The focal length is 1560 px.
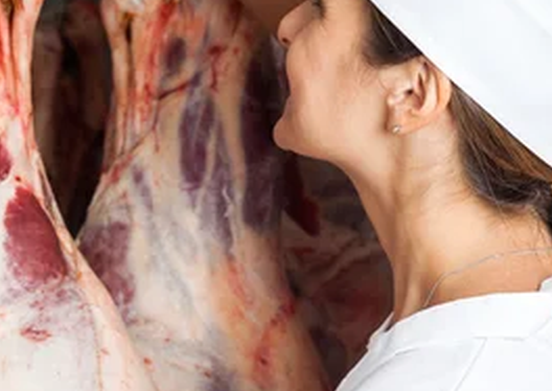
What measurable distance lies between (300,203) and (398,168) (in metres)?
0.54

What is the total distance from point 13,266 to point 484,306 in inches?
18.4

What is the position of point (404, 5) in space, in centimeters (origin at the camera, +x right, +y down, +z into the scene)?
(12, -18, 148)

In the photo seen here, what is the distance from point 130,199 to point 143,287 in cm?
10

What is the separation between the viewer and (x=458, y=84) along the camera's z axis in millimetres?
1472

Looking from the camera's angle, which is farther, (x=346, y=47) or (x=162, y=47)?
(x=162, y=47)

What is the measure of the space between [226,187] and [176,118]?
0.10 metres

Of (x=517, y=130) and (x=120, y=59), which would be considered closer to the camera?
(x=517, y=130)

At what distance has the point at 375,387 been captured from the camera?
1.37 metres

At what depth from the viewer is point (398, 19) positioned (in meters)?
1.48

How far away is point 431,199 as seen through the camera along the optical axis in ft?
5.04

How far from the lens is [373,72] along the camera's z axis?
152 centimetres

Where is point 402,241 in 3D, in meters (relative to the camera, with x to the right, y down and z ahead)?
(0.13, 0.05, 1.57)

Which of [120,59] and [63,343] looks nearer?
[63,343]

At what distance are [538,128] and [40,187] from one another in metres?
0.51

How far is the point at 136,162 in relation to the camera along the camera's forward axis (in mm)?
1804

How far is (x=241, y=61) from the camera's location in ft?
6.07

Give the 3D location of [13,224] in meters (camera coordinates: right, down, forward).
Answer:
(-0.26, 0.03, 1.56)

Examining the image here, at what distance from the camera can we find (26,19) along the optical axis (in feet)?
5.35

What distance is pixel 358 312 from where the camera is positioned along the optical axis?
2050 mm

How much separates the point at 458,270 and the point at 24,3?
53 cm
